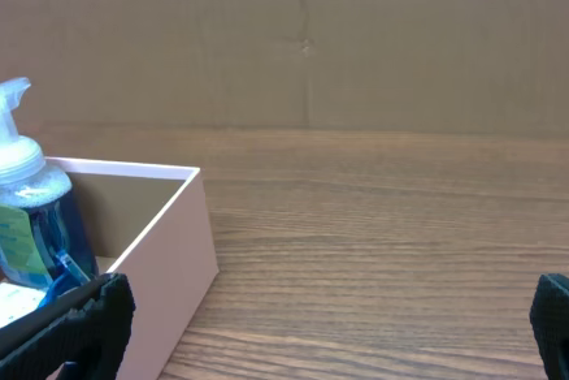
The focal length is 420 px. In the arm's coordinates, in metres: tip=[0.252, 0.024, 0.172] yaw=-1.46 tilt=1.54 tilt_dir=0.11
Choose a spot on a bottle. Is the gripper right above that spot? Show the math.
Bottle: at (20, 189)
Spot straight below the gripper: below the picture
Offset right in the picture ≈ -0.223 m
Offset up in the picture ≈ 0.185 m
Picture right, in the arm's axes = (cos(yaw), sin(yaw)) = (cos(-1.46), sin(-1.46)) = (0.111, -0.994)
Picture up, in the arm's axes = (-sin(yaw), cos(yaw)) = (0.994, 0.111)
Move = offset right × picture right + offset up × picture up = -0.223 × (0.111, -0.994) + 0.185 × (0.994, 0.111) = (0.159, 0.242) m
New position = tip + move = (0.252, 0.024) + (0.159, 0.242) = (0.411, 0.266) m
Distance to move = √(0.159² + 0.242²) = 0.290 m
Lined up (within 0.02 m)? 0.290 ≥ 0.02, so no
